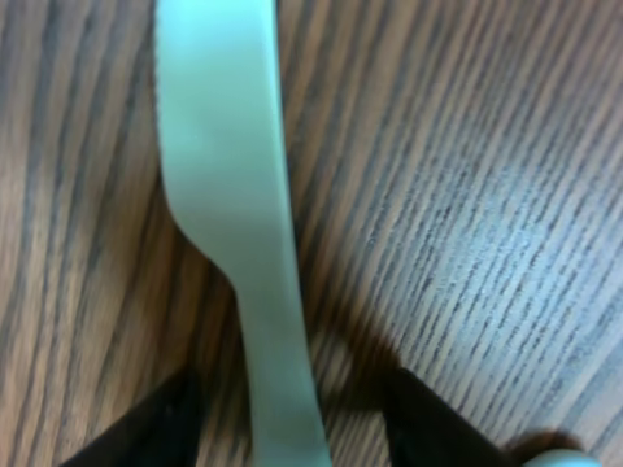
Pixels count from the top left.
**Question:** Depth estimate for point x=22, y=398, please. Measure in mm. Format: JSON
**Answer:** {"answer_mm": 91}

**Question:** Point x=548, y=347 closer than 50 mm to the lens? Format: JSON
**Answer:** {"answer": false}

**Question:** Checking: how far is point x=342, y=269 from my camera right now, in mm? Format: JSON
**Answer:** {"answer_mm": 86}

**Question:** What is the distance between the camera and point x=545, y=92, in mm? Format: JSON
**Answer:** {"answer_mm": 77}

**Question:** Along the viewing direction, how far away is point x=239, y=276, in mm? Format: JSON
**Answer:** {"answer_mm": 84}

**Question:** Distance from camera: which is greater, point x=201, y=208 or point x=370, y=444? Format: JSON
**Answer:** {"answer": "point x=370, y=444"}

